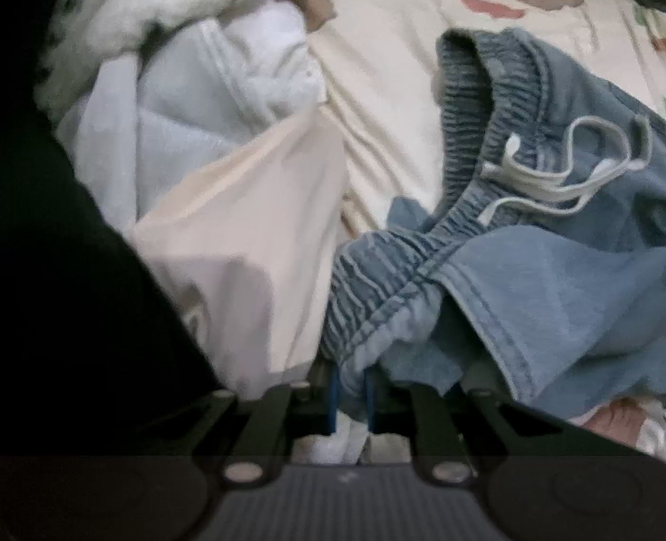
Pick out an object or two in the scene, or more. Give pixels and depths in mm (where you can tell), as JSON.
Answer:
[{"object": "white drawstring", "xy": [566, 171]}, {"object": "cream garment", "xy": [246, 233], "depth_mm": 136}]

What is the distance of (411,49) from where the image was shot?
0.774 ft

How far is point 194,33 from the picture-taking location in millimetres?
124

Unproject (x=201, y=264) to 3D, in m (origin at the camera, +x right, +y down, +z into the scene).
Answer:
(-0.048, -0.003, 0.125)

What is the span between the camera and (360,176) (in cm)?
23.3

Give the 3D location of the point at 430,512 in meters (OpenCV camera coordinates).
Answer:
(0.015, 0.038, 0.045)

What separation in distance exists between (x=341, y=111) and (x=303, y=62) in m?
0.044

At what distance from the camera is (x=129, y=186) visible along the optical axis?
0.418 feet

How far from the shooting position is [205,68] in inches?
5.07

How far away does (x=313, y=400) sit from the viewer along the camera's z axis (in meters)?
0.098

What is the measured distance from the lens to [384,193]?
0.235 m

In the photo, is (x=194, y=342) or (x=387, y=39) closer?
(x=194, y=342)

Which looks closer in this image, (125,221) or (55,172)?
(55,172)

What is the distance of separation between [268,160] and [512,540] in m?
0.151

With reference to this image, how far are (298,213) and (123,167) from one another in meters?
0.078

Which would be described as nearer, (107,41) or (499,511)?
(499,511)

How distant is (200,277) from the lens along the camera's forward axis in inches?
4.86

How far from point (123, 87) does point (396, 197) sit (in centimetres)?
17.7
